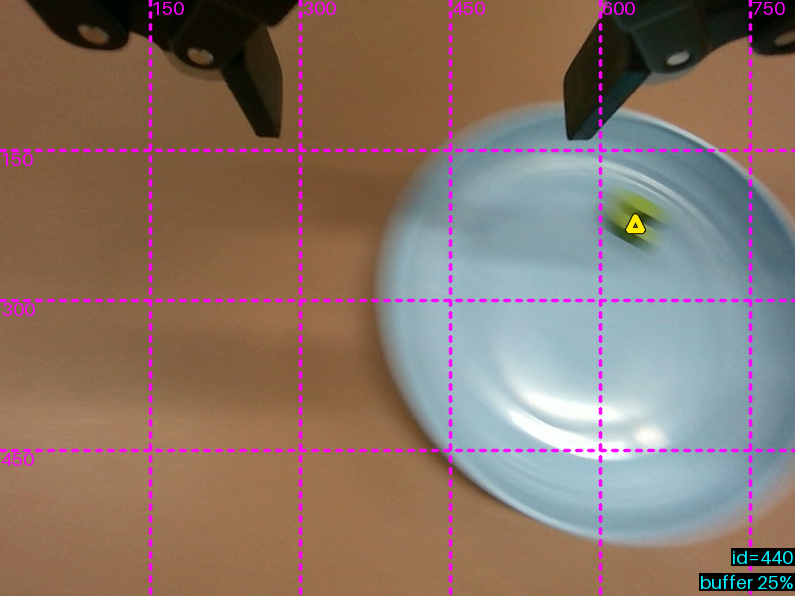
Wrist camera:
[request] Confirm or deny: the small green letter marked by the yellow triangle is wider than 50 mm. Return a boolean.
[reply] False
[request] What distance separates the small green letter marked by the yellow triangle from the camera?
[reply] Approx. 241 mm.
